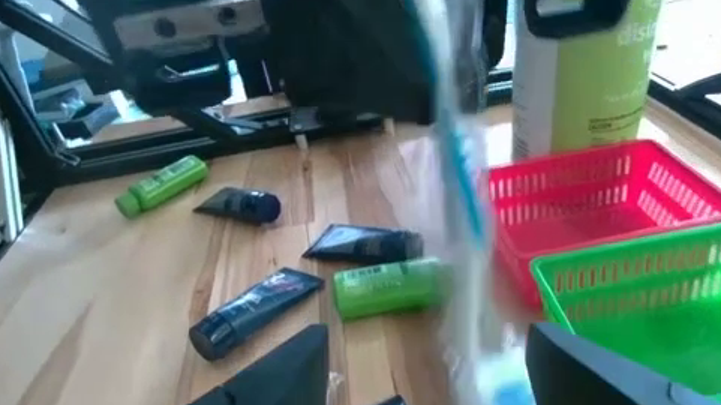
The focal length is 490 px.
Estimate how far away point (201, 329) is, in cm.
31.8
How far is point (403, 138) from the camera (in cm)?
56.2
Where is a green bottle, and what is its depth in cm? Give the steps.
Pixel: (159, 188)
Edges: (118, 209), (204, 163)
Apparent size = sqrt((204 - 118)**2 + (209 - 163)**2) = 98 px
Real size ~ 9.9 cm
Distance = focal length * real size / apparent size = 490 * 9.9 / 98 = 49.5 cm
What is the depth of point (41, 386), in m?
0.33
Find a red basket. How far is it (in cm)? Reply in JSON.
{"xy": [612, 194], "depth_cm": 39.7}
